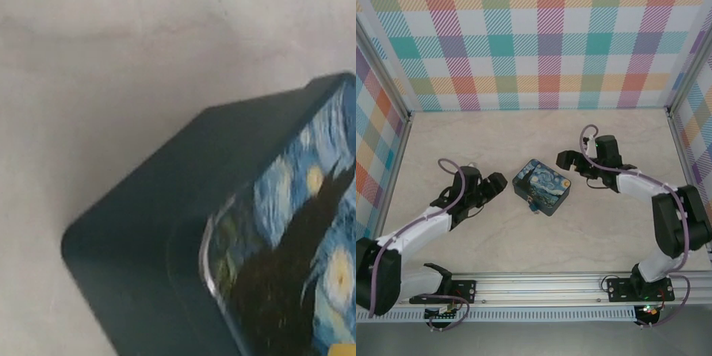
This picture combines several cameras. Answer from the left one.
The 3D distance between the point at <207, 229> and the box at <268, 238> comes to 29 mm.
The 3D distance between the point at <119, 64> and the point at <210, 48> comes to 67 mm.
The 3D distance between the point at <321, 95> and the point at <191, 156> comes to 55 mm.
The 3D distance between the point at <236, 121> and the point at <180, 143> comes to 26 mm.
